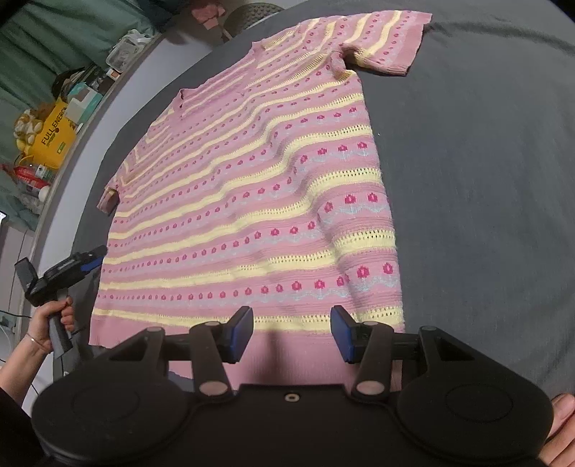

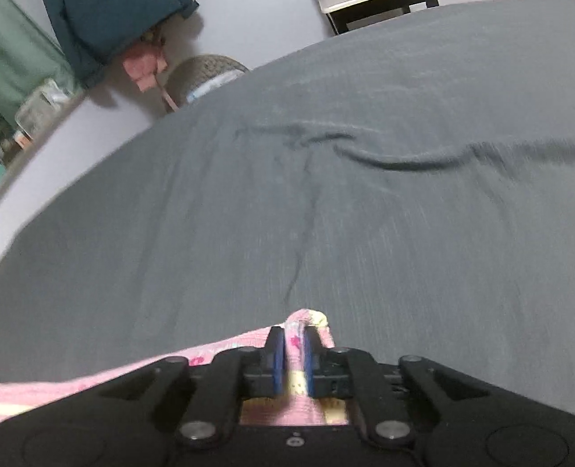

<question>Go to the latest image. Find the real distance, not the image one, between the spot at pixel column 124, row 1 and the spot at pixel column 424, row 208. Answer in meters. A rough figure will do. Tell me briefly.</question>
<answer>approx 1.29 m</answer>
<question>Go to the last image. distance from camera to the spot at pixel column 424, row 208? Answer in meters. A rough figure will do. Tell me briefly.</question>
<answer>Somewhere near 0.19 m.</answer>
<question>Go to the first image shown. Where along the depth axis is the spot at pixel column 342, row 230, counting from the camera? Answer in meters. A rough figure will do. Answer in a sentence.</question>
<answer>That's 0.18 m.</answer>
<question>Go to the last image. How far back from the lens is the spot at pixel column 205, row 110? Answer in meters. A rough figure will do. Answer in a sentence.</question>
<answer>Its depth is about 0.46 m.</answer>
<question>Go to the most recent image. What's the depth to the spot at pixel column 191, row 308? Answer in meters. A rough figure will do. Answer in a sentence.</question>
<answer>I'd say 0.22 m.</answer>
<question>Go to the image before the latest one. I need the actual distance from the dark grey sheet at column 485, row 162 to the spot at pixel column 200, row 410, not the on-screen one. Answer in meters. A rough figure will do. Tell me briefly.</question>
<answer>0.22 m</answer>
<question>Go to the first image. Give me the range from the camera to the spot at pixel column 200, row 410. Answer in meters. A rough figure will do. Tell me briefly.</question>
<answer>About 0.05 m.</answer>
